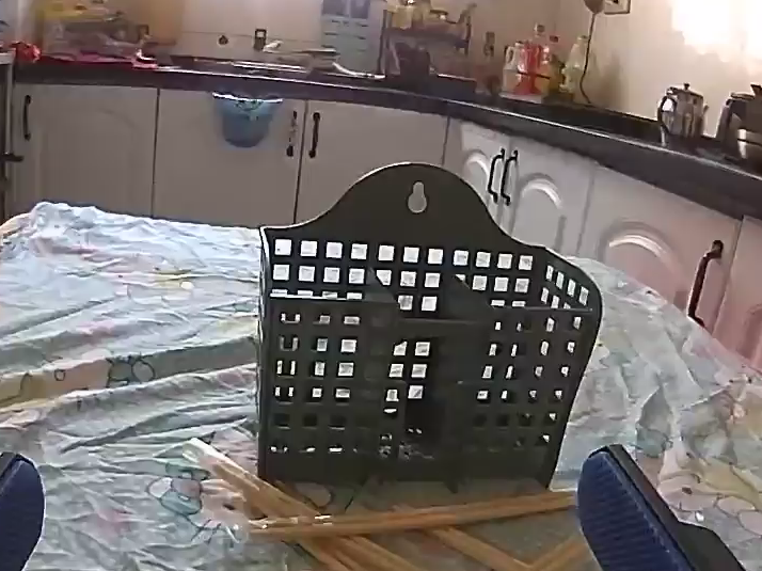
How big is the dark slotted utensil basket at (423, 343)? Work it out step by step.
True size ≈ 17.4 cm
Edge pixels: (430, 165), (430, 479)
Size in pixels = 479 − 165 = 314 px
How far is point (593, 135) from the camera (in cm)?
100.3
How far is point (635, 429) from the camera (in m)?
0.411
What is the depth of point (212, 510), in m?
0.306
